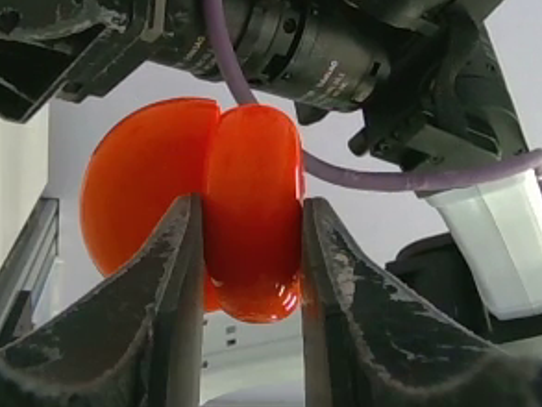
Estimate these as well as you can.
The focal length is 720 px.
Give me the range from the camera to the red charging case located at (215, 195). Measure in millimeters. about 140 millimeters
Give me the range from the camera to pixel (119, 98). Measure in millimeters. about 856 millimeters
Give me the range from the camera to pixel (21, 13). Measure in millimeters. about 220 millimeters
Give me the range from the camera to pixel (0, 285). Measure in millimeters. about 640 millimeters
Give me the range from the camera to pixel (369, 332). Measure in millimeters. about 81 millimeters
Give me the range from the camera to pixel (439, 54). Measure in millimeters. about 294 millimeters
